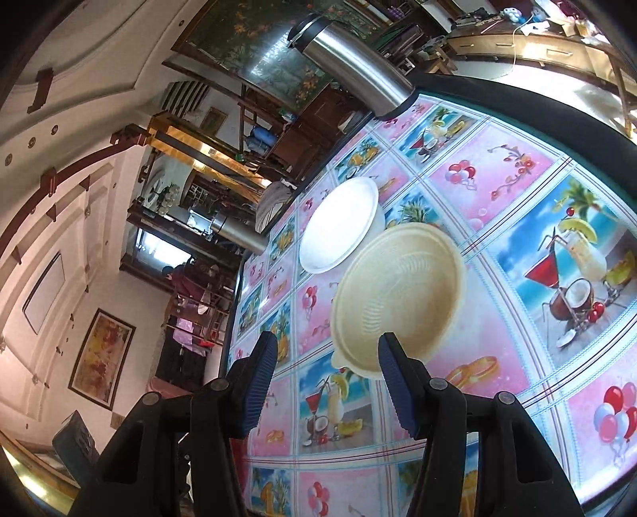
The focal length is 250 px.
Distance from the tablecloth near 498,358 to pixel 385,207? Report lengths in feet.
around 0.8 feet
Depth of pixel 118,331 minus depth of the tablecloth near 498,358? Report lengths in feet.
around 10.9 feet
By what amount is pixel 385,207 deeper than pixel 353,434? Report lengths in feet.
around 0.4 feet
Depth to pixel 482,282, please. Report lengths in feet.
around 0.6 feet
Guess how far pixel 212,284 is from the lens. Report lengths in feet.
around 10.6 feet
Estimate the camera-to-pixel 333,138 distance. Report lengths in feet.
around 9.5 feet
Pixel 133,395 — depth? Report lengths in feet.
around 9.9 feet
